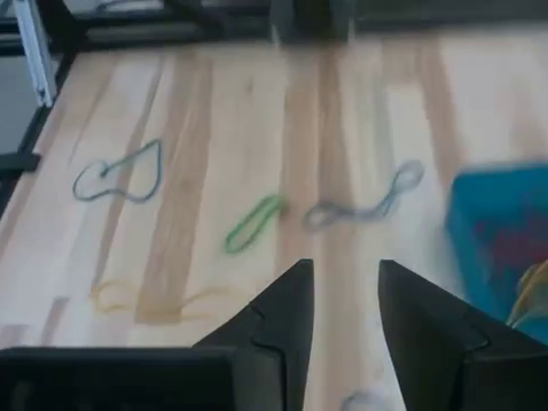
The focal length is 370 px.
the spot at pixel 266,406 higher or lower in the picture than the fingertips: Lower.
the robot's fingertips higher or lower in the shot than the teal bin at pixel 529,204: Lower.
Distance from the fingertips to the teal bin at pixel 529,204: 33.5 centimetres.
